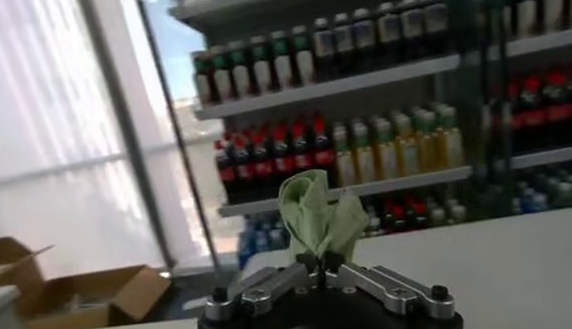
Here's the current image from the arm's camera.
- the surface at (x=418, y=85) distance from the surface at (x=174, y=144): 1.27 m
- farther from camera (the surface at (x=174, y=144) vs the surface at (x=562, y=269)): The surface at (x=174, y=144)
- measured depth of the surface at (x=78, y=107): 1.84 m
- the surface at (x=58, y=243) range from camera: 2.06 m
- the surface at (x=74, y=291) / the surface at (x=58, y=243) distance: 0.31 m
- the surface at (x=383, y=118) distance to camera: 1.18 m
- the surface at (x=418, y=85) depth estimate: 1.32 m
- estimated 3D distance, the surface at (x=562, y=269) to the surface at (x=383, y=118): 0.81 m
